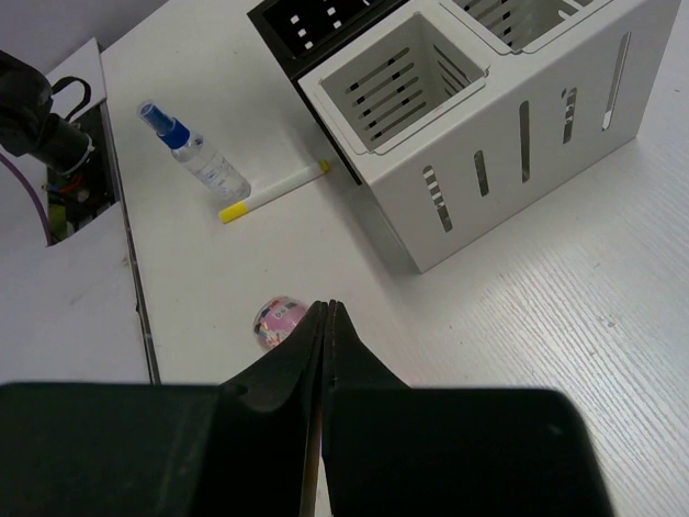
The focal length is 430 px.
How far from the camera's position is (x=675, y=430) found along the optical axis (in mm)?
237

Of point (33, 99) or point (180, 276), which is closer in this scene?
point (180, 276)

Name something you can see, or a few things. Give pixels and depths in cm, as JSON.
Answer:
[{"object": "white container", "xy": [511, 160], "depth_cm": 26.8}, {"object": "pink cylinder", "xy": [277, 322], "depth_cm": 31.2}, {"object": "bottle", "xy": [200, 156], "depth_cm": 38.3}]

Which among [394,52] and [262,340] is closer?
[394,52]

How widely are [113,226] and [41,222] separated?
0.497 ft

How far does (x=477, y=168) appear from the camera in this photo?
0.258 m

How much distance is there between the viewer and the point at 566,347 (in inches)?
10.82

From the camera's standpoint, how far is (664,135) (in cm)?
30.7

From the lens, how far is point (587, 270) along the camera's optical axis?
29.0 centimetres

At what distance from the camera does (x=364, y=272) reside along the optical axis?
0.356 m

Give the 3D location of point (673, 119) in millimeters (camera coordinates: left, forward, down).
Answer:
(-240, 310, -102)

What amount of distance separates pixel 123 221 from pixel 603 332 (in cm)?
49.4

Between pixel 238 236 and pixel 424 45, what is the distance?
0.243 meters

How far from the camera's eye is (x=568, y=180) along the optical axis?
1.052 ft

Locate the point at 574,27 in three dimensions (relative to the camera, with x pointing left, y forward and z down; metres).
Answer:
(-0.117, 0.218, -0.117)

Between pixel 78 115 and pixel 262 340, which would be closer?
pixel 262 340

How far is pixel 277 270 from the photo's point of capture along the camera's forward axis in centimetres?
39.1

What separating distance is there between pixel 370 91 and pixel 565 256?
7.03 inches
